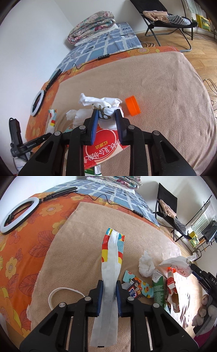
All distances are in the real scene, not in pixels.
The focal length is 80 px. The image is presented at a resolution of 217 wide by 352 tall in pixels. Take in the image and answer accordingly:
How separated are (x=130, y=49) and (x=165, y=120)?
14.35 inches

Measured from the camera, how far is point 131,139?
0.207 feet

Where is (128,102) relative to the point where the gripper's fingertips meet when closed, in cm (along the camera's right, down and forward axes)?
(4.3, -1.0, 3.8)

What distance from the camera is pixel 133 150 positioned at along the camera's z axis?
0.047m

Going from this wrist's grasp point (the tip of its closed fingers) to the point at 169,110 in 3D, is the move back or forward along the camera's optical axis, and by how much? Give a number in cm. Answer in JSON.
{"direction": "forward", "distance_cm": 2.3}

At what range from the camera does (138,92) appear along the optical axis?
0.216 m

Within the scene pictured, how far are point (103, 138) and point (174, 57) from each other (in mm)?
353

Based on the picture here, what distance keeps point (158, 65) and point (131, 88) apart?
13.5 cm

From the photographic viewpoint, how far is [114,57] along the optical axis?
384mm

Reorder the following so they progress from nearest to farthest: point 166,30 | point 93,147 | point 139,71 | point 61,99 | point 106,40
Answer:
point 93,147
point 139,71
point 61,99
point 106,40
point 166,30

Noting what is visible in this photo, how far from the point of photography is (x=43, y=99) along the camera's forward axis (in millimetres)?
468

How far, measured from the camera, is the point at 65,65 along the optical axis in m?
0.732

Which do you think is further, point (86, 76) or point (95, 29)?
point (95, 29)

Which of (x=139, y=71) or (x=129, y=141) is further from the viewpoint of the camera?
(x=139, y=71)

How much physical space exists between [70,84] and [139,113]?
33.2 cm

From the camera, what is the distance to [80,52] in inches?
29.03

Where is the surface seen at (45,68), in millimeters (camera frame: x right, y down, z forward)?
(-703, -247, 749)

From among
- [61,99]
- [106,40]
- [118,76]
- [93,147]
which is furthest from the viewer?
[106,40]

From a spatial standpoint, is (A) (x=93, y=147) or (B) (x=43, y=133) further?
(B) (x=43, y=133)

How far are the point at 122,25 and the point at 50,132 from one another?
1.302 m

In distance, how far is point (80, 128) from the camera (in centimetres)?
7.4

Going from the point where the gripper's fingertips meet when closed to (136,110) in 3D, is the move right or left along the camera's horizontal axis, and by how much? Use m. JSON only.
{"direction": "right", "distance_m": 0.059}

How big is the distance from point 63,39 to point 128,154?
1449 millimetres

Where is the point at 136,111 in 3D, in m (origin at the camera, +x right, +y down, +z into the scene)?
(0.061, 0.045, 0.161)

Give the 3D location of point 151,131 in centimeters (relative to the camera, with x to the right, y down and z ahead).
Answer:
(9.6, 9.0, 14.7)

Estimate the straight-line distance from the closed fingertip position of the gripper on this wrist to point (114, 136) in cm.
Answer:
5.7

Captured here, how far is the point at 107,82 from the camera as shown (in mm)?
285
